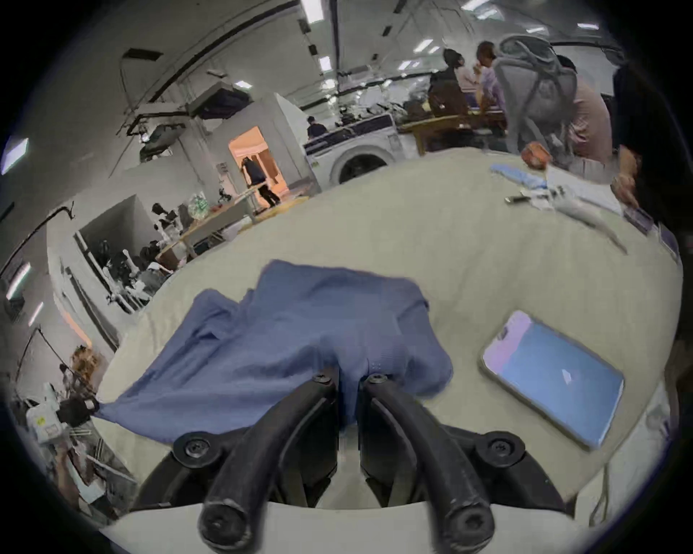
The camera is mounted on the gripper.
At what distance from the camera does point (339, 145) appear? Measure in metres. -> 1.062 m.
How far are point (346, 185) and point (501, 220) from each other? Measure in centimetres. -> 71.4 cm.
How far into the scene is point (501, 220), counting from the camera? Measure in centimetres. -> 26.8 cm.
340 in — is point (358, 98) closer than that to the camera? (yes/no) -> Yes.
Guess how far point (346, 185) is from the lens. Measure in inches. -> 33.7 in.
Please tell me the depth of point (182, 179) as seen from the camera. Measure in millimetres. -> 3929 mm.
